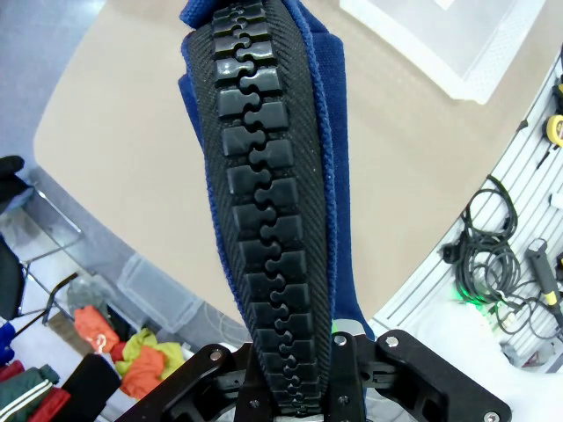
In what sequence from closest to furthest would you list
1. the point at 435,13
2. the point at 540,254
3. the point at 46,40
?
1. the point at 435,13
2. the point at 540,254
3. the point at 46,40

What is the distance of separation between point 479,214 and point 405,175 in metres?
0.264

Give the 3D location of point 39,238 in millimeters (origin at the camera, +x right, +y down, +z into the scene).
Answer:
(-1363, 126, 1413)

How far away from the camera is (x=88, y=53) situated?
0.365 m

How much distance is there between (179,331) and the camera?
1463mm

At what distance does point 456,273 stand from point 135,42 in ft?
2.169

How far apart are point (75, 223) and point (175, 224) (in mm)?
1329

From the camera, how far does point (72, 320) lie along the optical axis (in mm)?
1390

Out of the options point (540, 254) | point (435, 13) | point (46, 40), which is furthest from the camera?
point (46, 40)

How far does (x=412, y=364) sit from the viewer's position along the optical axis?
0.089m

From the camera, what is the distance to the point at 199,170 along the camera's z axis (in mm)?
403

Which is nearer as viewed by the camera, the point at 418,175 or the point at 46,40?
the point at 418,175

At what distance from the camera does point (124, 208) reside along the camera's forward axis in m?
0.419

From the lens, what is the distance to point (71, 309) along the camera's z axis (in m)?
1.353

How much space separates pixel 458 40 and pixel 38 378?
4.893ft

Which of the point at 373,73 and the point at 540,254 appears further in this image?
the point at 540,254

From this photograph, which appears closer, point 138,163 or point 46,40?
point 138,163

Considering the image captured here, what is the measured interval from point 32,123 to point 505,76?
1919 mm

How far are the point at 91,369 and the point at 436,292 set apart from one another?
1396mm

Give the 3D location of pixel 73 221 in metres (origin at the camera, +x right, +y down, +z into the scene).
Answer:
(-1.071, 0.030, 1.388)

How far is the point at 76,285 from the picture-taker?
4.382 ft

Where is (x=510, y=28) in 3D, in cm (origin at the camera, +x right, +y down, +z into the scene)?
(31.3, -25.8, 30.3)

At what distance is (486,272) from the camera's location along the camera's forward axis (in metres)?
0.535
